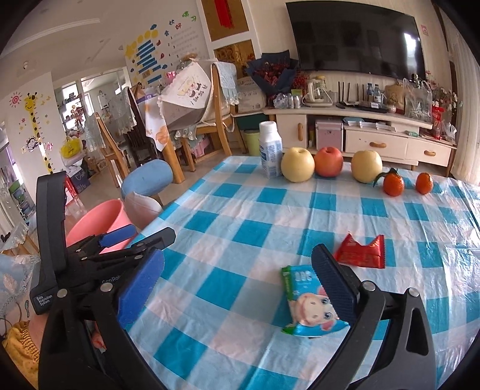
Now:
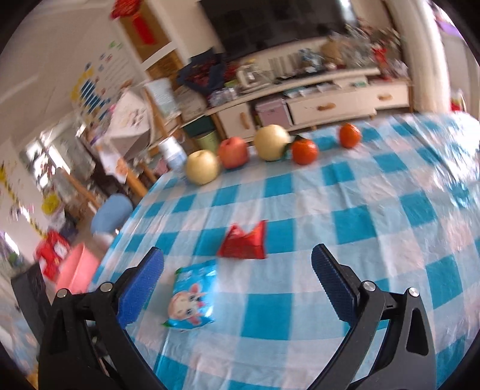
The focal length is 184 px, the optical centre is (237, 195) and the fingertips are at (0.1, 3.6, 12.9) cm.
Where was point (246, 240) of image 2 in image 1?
[370, 250]
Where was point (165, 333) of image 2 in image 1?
[265, 340]
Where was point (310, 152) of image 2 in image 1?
[400, 187]
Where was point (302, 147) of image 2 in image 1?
[395, 180]
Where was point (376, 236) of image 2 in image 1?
[443, 267]
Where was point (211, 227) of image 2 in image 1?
[316, 229]
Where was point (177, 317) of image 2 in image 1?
[308, 322]
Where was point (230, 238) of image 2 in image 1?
[348, 245]
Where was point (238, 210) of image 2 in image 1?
[342, 219]
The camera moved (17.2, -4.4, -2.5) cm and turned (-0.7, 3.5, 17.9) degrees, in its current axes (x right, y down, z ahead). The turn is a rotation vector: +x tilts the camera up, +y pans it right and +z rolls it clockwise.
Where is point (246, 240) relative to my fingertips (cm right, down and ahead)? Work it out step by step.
Match in image 1: (370, 250)
Lens distortion: too large to triangulate
Depth by eye ≈ 23.3 cm
Right of the camera = (x − centre x) × depth ÷ focal length = (246 − 237) × 23.3 ÷ 184 = 1.1 cm
Down from the camera = (y − centre y) × depth ÷ focal length = (240 − 195) × 23.3 ÷ 184 = 5.7 cm
Offset = (right, down, depth) − fingertips = (1.1, 5.7, 23.3) − (0.1, 3.6, 12.9) = (1.0, 2.1, 10.4) cm
If I closed now, would that point be between the fingertips? no
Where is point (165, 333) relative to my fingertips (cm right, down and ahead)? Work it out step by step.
Match in image 1: (265, 340)
Lens distortion: too large to triangulate
Depth by eye ≈ 19.0 cm
Right of the camera ≈ -10.1 cm
Down from the camera ≈ 19.3 cm
Offset = (right, down, depth) − fingertips = (-10.1, 19.3, 19.0) − (0.1, 3.6, 12.9) = (-10.2, 15.7, 6.1) cm
If I closed now, would that point be between the fingertips? no
